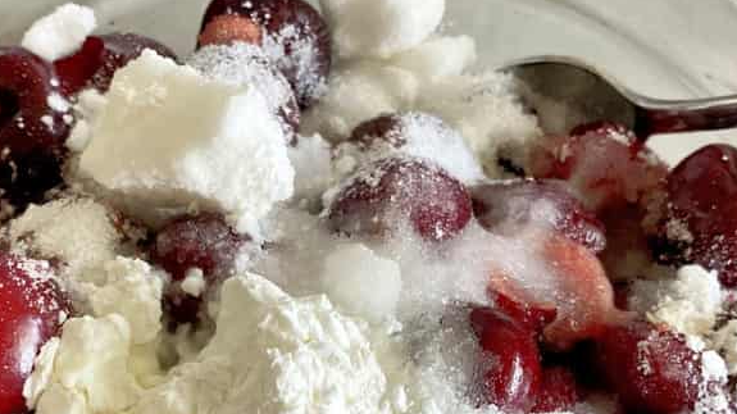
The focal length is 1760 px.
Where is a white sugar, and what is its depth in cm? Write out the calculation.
Pixel: (186, 145)
Edge pixels: (94, 119), (291, 178)
Apparent size = √((291 - 94)² + (178 - 119)²) = 206 px
Physical size ≈ 2.8 cm
Depth = focal length · physical size / apparent size = 1760 · 2.8 / 206 = 23.9 cm
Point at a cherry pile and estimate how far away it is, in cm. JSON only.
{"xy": [528, 365], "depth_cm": 23.8}
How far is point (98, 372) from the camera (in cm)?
23.1
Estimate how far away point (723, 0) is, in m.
0.284
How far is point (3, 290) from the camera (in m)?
0.228
